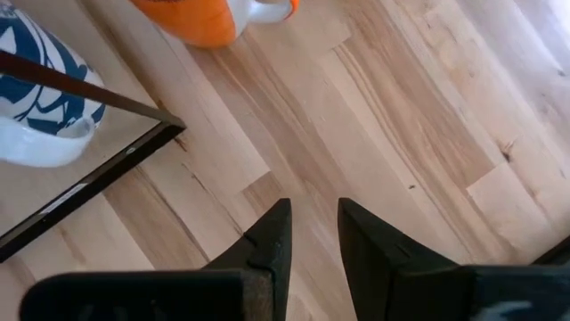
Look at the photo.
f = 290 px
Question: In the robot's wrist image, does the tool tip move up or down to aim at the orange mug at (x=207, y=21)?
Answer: Up.

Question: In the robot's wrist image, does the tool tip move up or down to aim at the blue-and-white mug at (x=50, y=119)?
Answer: Up.

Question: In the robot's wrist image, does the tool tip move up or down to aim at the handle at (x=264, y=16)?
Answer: Up.

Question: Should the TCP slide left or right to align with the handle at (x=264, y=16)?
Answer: Left.

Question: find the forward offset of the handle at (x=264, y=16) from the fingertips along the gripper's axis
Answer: Roughly 5.7 inches.

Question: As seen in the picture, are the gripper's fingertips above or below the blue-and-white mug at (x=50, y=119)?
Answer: Below.

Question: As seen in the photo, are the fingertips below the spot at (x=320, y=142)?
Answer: Yes.

